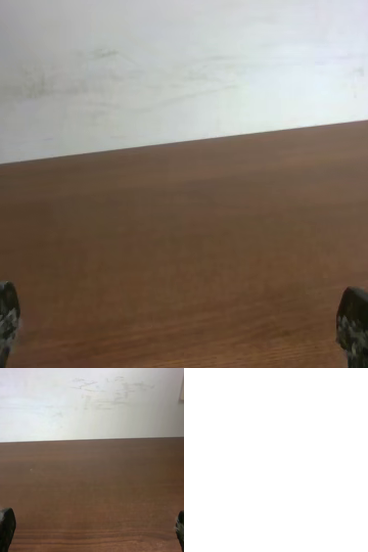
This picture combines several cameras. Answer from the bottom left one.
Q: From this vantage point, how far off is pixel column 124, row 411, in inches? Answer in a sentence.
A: The distance between the lens and pixel column 124, row 411 is 23.0 inches.
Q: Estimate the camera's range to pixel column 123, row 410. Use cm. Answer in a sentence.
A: Pixel column 123, row 410 lies at roughly 58.2 centimeters from the camera.
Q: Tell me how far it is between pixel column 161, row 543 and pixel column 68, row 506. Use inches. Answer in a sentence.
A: The straight-line distance between pixel column 161, row 543 and pixel column 68, row 506 is 7.0 inches.
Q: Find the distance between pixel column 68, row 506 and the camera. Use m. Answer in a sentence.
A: Pixel column 68, row 506 sits 0.336 meters from the camera.
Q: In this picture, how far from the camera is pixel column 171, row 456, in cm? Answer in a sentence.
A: The camera sees pixel column 171, row 456 at a depth of 50.5 centimeters.
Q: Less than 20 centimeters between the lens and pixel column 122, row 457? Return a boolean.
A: False
